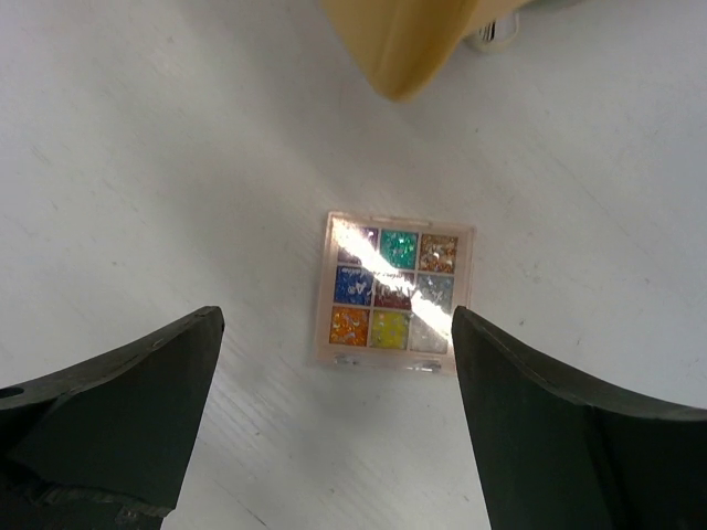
Prompt: How far back from the lens is the bright-panned rectangular palette? I need it in centimetres.
Response: 20.8 centimeters

Prompt: Width across the bright-panned rectangular palette, please. I need it in centimetres.
Response: 7.1 centimeters

